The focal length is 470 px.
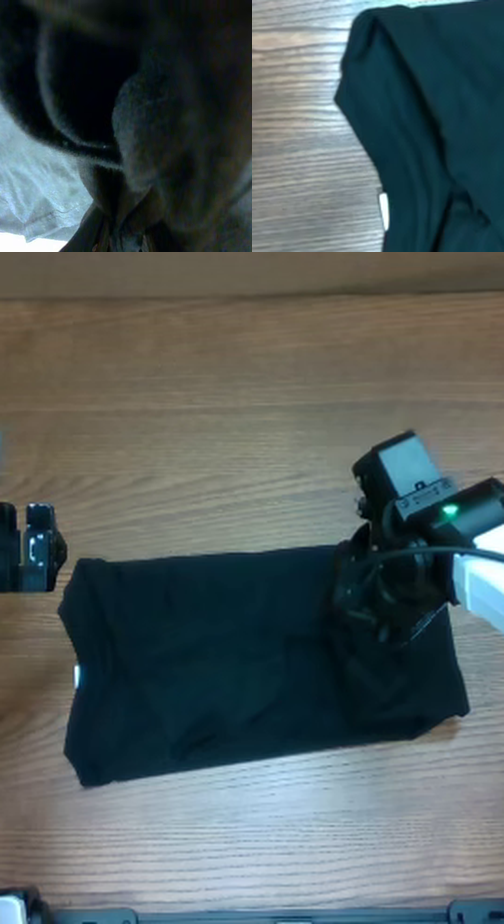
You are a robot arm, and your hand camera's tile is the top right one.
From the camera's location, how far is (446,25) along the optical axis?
309 mm

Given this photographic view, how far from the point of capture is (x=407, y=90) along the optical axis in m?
0.310

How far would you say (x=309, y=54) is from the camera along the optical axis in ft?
1.006

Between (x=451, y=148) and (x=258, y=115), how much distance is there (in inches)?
4.98

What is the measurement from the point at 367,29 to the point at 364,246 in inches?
5.71

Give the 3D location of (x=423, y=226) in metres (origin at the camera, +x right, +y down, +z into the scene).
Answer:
(0.031, 0.067, 0.317)

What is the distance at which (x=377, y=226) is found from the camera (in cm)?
32.4

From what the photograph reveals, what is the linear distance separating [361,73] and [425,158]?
0.071 metres

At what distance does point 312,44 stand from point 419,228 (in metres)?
0.140

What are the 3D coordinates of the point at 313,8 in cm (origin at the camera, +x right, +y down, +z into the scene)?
(-4.1, -7.6, 30.3)

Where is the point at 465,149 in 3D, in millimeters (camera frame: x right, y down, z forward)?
(59, 16, 315)

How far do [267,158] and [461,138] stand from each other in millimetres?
127

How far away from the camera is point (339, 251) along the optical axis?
32.3cm

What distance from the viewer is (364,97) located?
31.1cm

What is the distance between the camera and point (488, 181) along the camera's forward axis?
0.318 metres

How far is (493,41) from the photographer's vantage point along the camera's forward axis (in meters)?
0.311

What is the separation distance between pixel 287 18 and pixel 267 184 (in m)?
0.107

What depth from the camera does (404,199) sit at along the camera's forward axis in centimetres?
31.9
